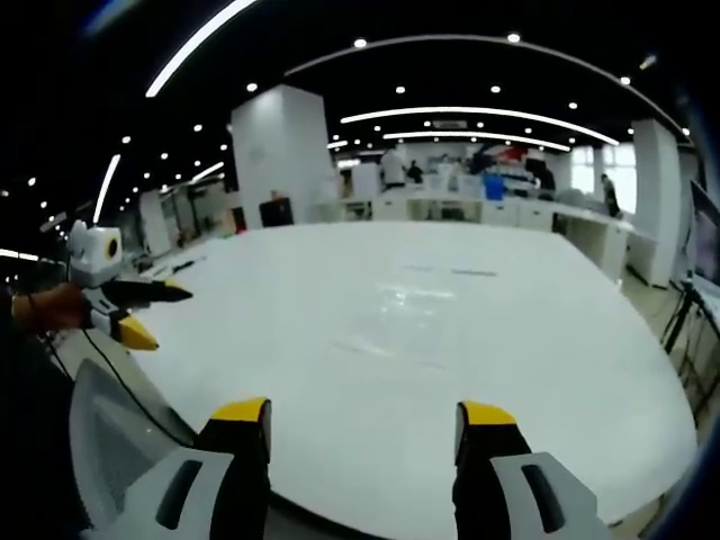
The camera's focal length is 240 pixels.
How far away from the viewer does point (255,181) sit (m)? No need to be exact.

2.75 m

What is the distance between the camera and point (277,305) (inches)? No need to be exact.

20 in

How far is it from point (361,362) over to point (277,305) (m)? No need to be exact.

0.27 m

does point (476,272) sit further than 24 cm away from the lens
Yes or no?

yes

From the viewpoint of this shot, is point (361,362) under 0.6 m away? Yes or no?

yes

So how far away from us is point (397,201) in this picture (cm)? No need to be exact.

238 cm

